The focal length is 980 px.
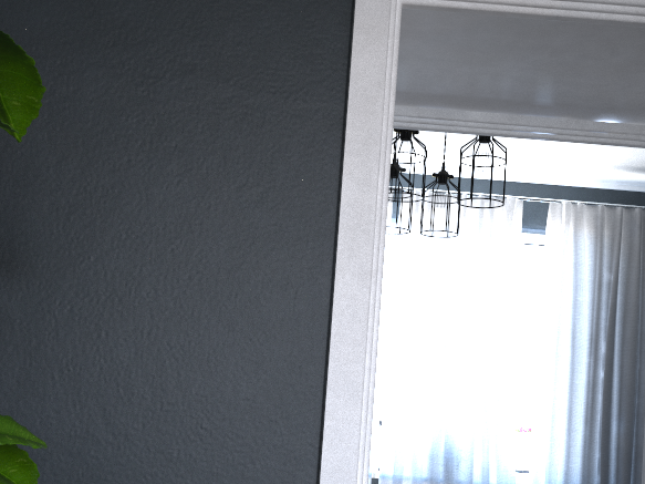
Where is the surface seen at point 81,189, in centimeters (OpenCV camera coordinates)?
(-52, -11, 211)

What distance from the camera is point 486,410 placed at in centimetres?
657

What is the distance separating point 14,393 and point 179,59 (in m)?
0.81

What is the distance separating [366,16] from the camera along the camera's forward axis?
2172 mm

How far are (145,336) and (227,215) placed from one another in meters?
0.31

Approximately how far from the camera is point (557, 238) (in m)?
6.87

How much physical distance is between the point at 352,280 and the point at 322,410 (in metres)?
0.28

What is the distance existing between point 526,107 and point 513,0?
0.90 metres

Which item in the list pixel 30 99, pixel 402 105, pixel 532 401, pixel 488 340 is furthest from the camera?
pixel 532 401

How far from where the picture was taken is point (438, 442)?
6542 millimetres

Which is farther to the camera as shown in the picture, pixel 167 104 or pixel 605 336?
pixel 605 336

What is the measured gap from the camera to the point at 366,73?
2152 mm

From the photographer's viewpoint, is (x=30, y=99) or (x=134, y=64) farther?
(x=134, y=64)

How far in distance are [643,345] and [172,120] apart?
17.5ft

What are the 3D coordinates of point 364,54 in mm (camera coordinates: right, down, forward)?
(88, -400, 2159)

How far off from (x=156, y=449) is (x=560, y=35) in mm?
1402

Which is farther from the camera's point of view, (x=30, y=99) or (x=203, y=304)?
(x=203, y=304)

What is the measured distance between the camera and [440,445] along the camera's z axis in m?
6.54

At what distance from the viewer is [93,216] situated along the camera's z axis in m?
2.10

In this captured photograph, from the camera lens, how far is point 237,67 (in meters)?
2.17

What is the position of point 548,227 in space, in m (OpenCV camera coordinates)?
(1.54, -0.09, 6.88)

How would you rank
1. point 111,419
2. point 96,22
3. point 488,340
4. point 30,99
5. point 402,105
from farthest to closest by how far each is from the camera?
1. point 488,340
2. point 402,105
3. point 96,22
4. point 111,419
5. point 30,99

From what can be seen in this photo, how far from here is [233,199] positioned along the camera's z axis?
6.98 feet
